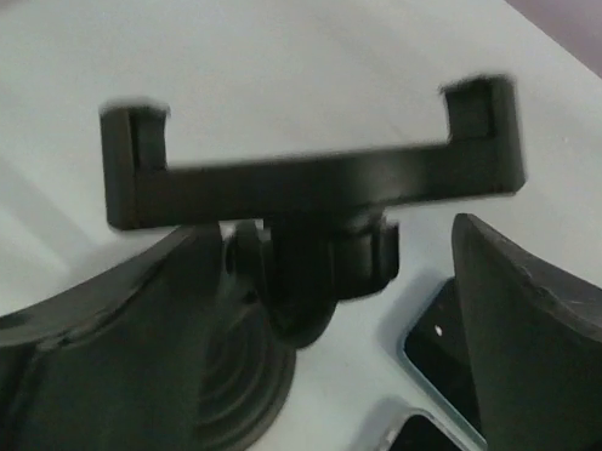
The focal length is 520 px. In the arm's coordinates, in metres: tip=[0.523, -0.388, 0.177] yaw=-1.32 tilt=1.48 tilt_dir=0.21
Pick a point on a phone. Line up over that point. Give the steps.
Phone: pixel (432, 350)
Spot straight below the gripper: (336, 225)
Error right in the image ≈ 0.120 m
Error up in the image ≈ 0.012 m, after correcting for the viewing angle (in raw pixels, the point is below the landing spot)
Image right, in the arm's axes = (cos(yaw), sin(yaw)) = (cos(-1.32), sin(-1.32)) = (0.248, -0.969)
Image up, in the arm's axes = (-sin(yaw), cos(yaw)) = (0.969, 0.248)
Move = error right × image right + error up × image up = 0.120 × (0.248, -0.969) + 0.012 × (0.969, 0.248) = (0.041, -0.113) m
New position = tip + move = (0.523, -0.388) + (0.041, -0.113) = (0.564, -0.501) m
Length of the move = √(0.041² + (-0.113)²) = 0.120 m
Lined up to begin with (within 0.02 m)? 0.120 ≥ 0.02, so no
